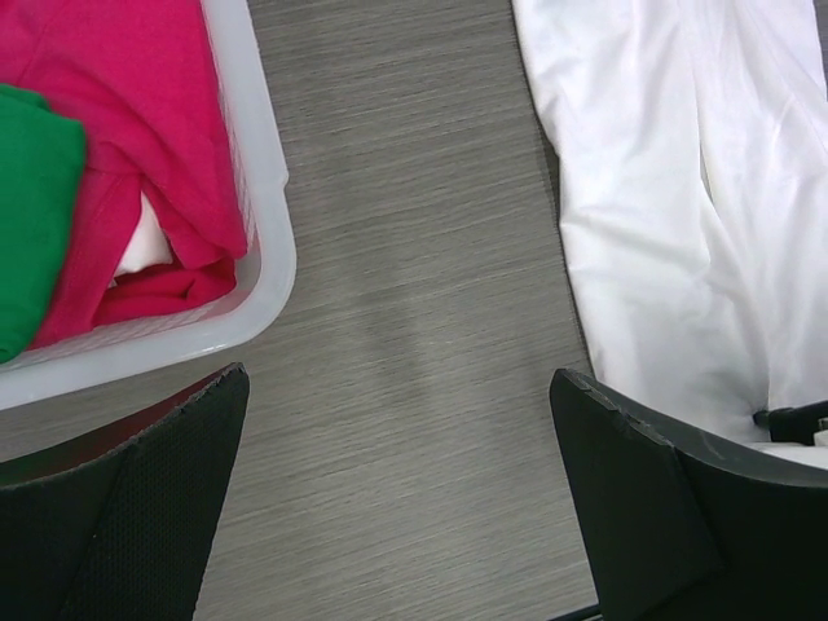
How far are the fingers' ends from the cloth at [42, 142], in inches? Leave out the unit.

6.9

How far must the arm move sideways so the gripper is aligned with the white basket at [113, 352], in inches? Leave out the unit. Use signs: + is right.

-4.6

Let me know the depth of the white basket. [inches] Leave out the unit.

7.8

